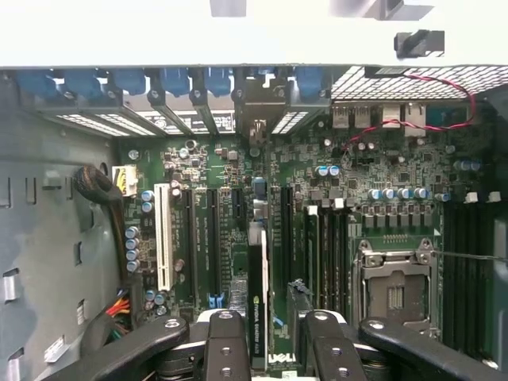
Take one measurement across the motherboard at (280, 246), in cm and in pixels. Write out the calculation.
Actual size ≈ 27.4 cm
Opposite edges: (128, 269), (444, 222)
Apparent size = √((444 - 128)² + (269 - 222)²) = 319 px
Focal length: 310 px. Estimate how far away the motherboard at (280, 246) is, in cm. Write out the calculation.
Distance = focal length × actual size / apparent size = 310 × 27.4 / 319 = 26.6 cm
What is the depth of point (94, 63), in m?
0.109
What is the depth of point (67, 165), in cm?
19.1
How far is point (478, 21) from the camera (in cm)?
11.5
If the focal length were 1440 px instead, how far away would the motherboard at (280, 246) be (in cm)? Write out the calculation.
Distance = focal length × actual size / apparent size = 1440 × 27.4 / 319 = 123.7 cm
